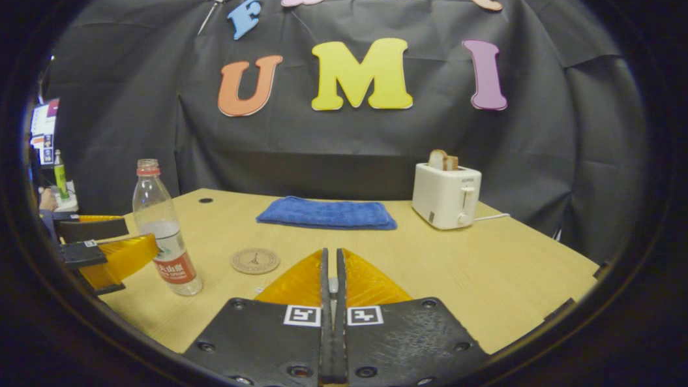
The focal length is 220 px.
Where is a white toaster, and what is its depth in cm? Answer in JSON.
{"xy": [445, 196], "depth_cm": 46.5}
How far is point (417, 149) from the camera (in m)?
0.679
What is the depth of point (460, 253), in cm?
35.2
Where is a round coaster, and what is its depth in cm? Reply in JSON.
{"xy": [255, 259], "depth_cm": 34.4}
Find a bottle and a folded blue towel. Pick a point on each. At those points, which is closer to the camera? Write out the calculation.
Bottle: pixel (167, 238), depth ≈ 19.2 cm
Folded blue towel: pixel (325, 213), depth ≈ 57.1 cm
Depths: 19.2 < 57.1
Closer to the camera: bottle
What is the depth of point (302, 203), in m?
0.627
